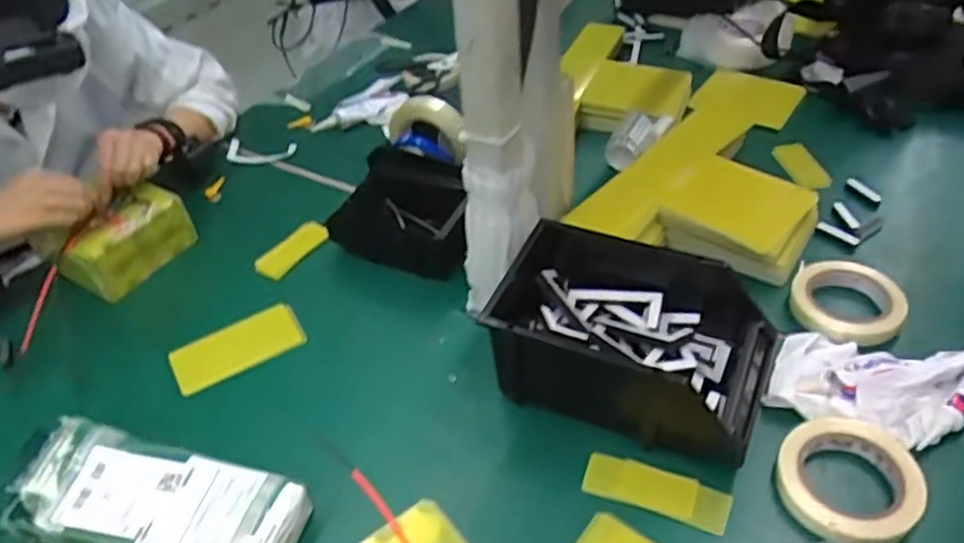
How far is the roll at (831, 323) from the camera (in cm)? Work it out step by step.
Edge pixels: (788, 303), (908, 303)
Real size ~ 13.2 cm
Size in pixels = 908 - 788 = 120 px
Focal length ~ 720 px
Depth = focal length * real size / size in pixels = 720 * 13.2 / 120 = 79.2 cm
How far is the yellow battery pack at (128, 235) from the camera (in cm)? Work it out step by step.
Edge pixels: (74, 283), (183, 201)
Real size ~ 17.0 cm
Size in pixels = sqrt((183 - 74)**2 + (283 - 201)**2) = 136 px
Depth = focal length * real size / size in pixels = 720 * 17.0 / 136 = 90.0 cm
